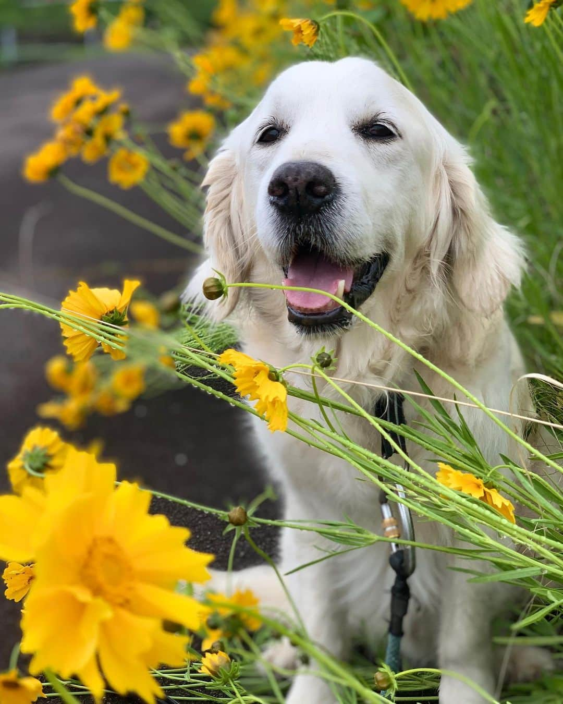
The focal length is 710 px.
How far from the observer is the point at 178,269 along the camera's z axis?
450 cm

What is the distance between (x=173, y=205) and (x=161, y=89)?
564cm

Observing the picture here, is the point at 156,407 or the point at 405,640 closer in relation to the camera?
the point at 405,640

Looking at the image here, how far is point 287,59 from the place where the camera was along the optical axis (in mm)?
4207

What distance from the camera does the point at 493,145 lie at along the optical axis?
2.96m

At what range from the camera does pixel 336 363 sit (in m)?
1.92

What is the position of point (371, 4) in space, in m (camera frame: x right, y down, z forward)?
(0.41, -1.58, 3.23)

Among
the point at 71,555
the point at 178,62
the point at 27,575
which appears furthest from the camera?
the point at 178,62

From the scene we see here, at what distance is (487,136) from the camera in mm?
3016

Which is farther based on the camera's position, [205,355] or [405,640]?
[405,640]

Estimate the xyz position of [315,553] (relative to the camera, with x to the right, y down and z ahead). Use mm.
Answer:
(95, 570, 2016)

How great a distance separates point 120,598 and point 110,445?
8.44ft

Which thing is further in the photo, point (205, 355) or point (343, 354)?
point (343, 354)

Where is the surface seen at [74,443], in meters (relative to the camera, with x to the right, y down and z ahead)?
(-0.92, 0.41, 3.17)

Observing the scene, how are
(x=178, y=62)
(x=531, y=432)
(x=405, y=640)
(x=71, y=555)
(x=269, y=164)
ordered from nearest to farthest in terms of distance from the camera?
(x=71, y=555), (x=531, y=432), (x=269, y=164), (x=405, y=640), (x=178, y=62)

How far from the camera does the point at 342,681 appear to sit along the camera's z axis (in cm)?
75

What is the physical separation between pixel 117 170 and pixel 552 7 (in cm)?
187

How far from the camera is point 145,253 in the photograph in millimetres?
4777

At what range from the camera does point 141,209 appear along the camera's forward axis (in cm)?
530

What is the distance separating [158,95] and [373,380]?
22.3 ft

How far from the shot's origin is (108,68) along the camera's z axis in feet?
31.4

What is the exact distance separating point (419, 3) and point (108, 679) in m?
2.03

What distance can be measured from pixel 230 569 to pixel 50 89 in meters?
8.31
